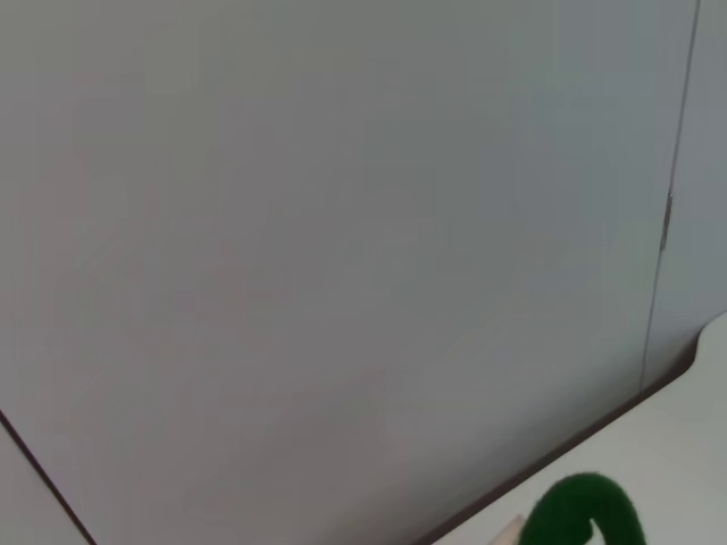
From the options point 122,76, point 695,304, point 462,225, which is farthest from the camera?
point 695,304

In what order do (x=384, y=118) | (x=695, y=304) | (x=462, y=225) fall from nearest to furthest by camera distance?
1. (x=384, y=118)
2. (x=462, y=225)
3. (x=695, y=304)

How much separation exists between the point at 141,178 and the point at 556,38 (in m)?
0.208

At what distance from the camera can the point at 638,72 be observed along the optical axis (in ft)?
1.249

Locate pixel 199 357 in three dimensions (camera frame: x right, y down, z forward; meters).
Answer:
(-0.073, 0.038, 0.322)

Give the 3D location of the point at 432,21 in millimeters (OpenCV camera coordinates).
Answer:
(33, -109, 298)

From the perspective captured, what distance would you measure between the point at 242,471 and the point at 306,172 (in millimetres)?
172

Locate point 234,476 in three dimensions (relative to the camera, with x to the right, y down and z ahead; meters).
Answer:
(-0.065, 0.108, 0.373)

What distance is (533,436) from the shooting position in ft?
1.693

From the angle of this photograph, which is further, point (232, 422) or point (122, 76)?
point (232, 422)

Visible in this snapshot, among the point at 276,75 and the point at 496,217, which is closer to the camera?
the point at 276,75

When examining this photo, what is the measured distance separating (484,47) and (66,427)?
25.2 cm

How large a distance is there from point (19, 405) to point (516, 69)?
0.269 metres

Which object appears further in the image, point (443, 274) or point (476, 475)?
point (476, 475)

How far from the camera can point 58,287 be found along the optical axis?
27.1 cm

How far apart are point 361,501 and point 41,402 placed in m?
0.223

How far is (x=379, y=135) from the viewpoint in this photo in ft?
1.027

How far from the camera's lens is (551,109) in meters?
0.361

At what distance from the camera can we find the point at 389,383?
1.319ft

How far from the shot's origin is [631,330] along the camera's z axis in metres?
0.516

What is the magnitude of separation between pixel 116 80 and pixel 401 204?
0.147m

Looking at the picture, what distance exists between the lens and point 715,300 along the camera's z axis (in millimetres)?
558

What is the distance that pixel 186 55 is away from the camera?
0.252 m
